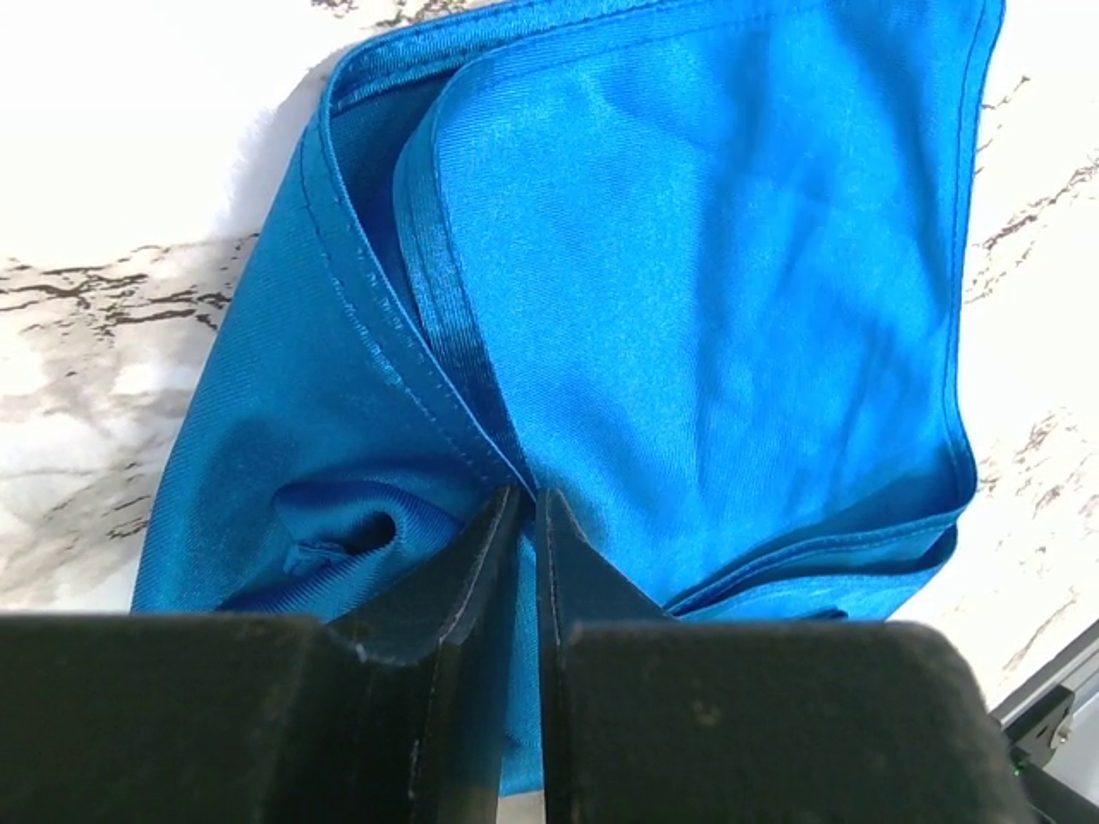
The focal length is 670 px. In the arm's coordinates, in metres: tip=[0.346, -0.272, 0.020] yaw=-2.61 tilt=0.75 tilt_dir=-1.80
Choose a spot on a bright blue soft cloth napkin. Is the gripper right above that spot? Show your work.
Bright blue soft cloth napkin: pixel (620, 253)
Where the gripper would land: (525, 504)
Error right in the picture ≈ 0.030 m
Error up in the picture ≈ 0.052 m
Picture right, in the arm's axes = (cos(yaw), sin(yaw)) = (cos(-2.61), sin(-2.61)) = (-0.862, -0.507)
Picture up, in the arm's axes = (-sin(yaw), cos(yaw)) = (0.507, -0.862)
Move = error right × picture right + error up × picture up = 0.030 × (-0.862, -0.507) + 0.052 × (0.507, -0.862) = (0.001, -0.060) m
Target = tip + move = (0.346, -0.272) + (0.001, -0.060) = (0.347, -0.332) m
Length of the move = √(0.001² + (-0.060)²) = 0.060 m
Lined up (within 0.02 m)? 0.060 ≥ 0.02, so no
